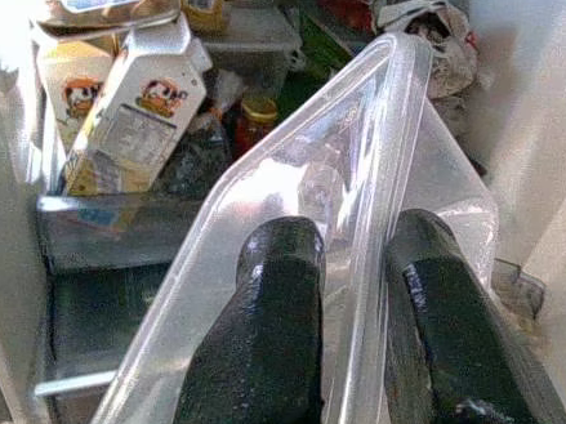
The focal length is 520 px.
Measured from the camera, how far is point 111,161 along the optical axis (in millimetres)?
483

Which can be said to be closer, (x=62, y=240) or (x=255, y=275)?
(x=255, y=275)

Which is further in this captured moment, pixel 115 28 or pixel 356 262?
pixel 115 28

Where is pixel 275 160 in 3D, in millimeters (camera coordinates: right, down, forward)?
(-3, -17, 170)

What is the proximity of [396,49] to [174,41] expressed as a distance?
36.0 centimetres

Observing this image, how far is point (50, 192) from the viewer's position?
19.61 inches

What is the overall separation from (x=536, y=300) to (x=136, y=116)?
43.1 centimetres

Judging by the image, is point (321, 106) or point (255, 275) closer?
point (255, 275)

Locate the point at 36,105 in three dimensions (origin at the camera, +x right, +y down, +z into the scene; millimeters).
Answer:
(-232, -101, 496)

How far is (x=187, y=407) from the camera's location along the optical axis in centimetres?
6.1

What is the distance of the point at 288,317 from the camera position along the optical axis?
66 mm

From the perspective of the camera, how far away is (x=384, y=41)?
12.5 centimetres

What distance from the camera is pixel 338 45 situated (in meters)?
0.57

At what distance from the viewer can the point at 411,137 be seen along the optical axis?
0.11 metres

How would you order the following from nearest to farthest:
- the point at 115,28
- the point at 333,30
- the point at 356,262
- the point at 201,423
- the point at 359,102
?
the point at 201,423, the point at 356,262, the point at 359,102, the point at 115,28, the point at 333,30

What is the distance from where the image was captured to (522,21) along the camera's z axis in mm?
522

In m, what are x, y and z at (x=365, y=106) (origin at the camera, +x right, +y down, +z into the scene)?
(0.021, -0.027, 0.132)

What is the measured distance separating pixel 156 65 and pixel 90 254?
21.9cm

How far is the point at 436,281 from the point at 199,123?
0.45 m

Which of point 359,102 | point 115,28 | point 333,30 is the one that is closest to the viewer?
point 359,102

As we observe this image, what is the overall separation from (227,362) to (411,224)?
4.3 centimetres

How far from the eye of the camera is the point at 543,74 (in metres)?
0.50

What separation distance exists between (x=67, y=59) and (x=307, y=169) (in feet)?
1.35
